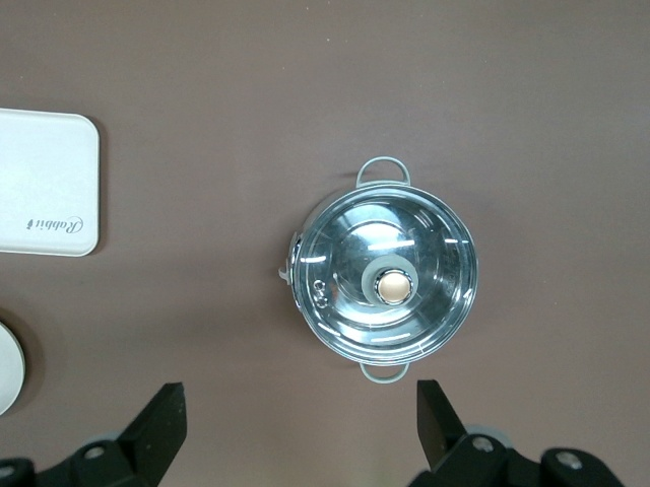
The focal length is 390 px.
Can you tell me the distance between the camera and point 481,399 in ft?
2.21

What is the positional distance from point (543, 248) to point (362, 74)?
40.7 cm

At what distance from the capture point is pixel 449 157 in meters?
0.62

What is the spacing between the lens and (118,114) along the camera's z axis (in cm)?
60.1

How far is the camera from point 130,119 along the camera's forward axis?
0.60 metres

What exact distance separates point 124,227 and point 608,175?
78.5 cm

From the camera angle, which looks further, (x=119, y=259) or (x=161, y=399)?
(x=119, y=259)

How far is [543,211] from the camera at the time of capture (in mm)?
637

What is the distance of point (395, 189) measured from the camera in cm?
50.4

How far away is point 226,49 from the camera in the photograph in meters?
0.59

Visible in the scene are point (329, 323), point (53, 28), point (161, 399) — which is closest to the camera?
point (161, 399)

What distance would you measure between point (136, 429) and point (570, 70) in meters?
0.74

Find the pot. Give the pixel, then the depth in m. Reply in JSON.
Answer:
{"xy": [383, 282], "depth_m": 0.461}

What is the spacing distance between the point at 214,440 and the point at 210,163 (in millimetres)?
468

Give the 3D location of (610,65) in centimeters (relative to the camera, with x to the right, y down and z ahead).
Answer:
(44.4, -28.2, 61.0)

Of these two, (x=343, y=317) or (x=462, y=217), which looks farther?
(x=462, y=217)

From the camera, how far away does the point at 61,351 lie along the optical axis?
64.5 centimetres

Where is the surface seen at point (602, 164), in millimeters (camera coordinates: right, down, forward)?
(445, -130, 629)
